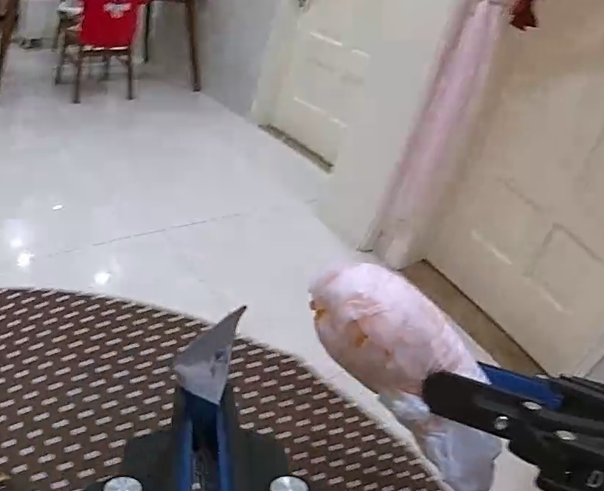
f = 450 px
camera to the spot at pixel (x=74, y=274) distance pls Approximately 1.30 m
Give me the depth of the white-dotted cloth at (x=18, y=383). Approximately 0.22 m
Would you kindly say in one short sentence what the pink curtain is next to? The pink curtain is next to a cream-coloured door.
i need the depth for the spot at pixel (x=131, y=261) Approximately 1.45 m
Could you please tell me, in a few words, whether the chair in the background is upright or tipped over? Standing upright
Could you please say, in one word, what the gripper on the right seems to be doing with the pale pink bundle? Holding
